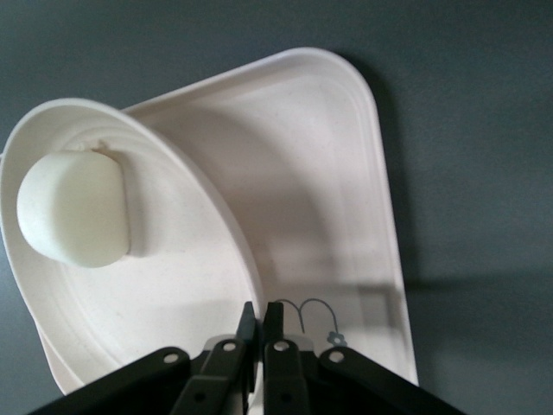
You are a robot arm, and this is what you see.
Any idea how far point 318,316 is from point 145,158?
A) 20 cm
B) 13 cm
=> B
For this image, is point 284,261 less than 35 cm away from the camera?
A) Yes
B) No
=> A
Compute the depth of point 138,197 in camera coordinates.
A) 73 cm
B) 37 cm
C) 19 cm
=> C
distance from camera to point 318,316?
A) 18 cm
B) 45 cm
C) 29 cm
D) 12 cm
=> A
